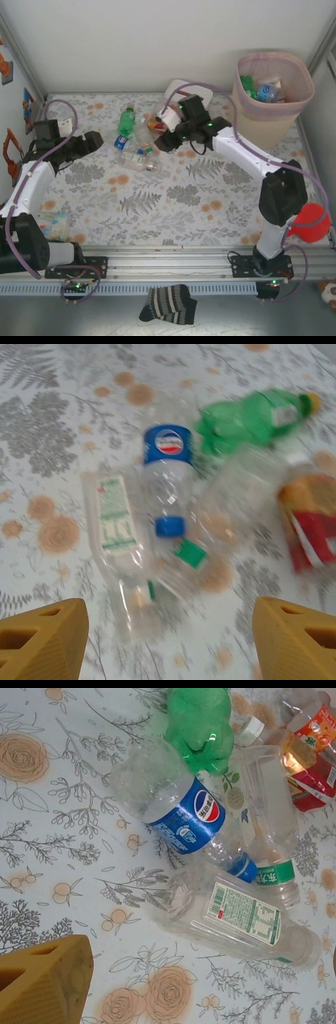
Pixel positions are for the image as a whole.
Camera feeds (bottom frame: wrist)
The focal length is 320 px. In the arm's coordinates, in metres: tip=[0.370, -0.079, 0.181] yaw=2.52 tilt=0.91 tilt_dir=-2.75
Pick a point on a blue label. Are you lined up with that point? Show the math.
Blue label: pixel (182, 812)
Spot straight below the gripper: (80, 936)
Gap right in the image ≈ 0.053 m
Gap up in the image ≈ 0.089 m
Image right, in the arm's axes = (cos(yaw), sin(yaw)) = (cos(2.52), sin(2.52)) = (-0.813, 0.582)
Image up, in the arm's axes = (-sin(yaw), cos(yaw)) = (-0.582, -0.813)
Move = gap right × image right + gap up × image up = 0.053 × (-0.813, 0.582) + 0.089 × (-0.582, -0.813) = (-0.095, -0.042) m
Target = tip + move = (0.370, -0.079) + (-0.095, -0.042) = (0.275, -0.121) m
Distance to move = √((-0.095)² + (-0.042)²) = 0.104 m
Lined up (within 0.02 m)? 0.104 ≥ 0.02, so no
